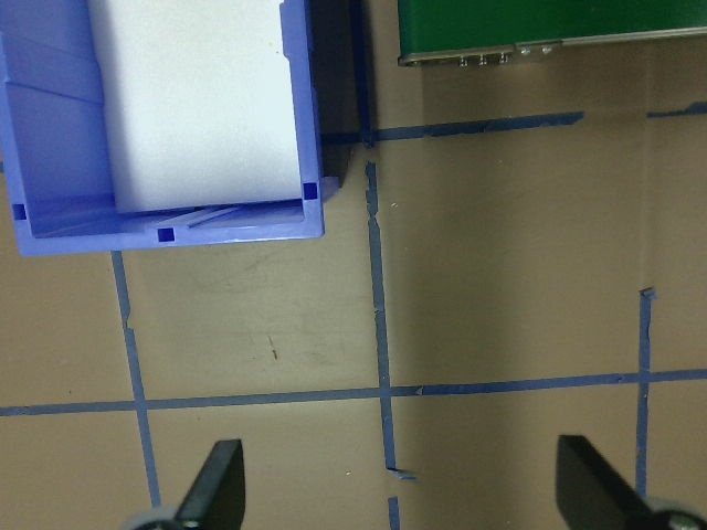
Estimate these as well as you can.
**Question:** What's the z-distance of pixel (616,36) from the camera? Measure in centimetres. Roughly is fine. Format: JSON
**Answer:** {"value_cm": 36}

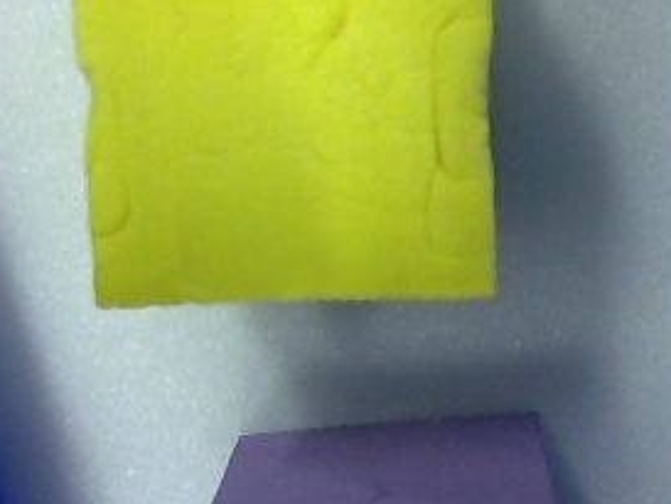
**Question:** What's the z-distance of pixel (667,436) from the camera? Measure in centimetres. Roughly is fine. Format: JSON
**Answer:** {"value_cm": 23}

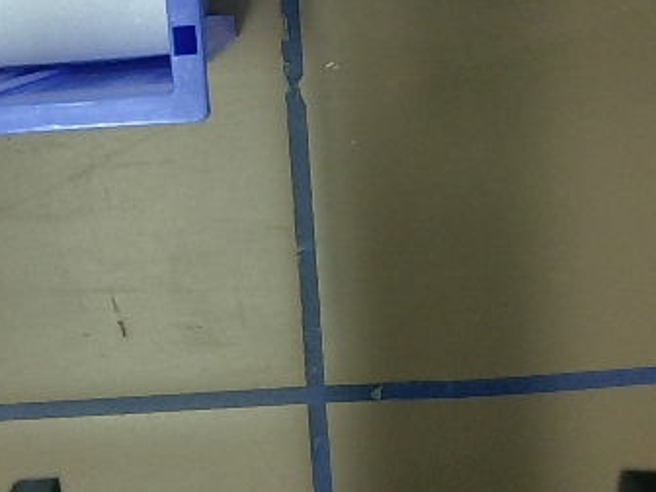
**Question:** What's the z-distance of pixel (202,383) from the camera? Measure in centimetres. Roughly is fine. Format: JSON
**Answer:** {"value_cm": 51}

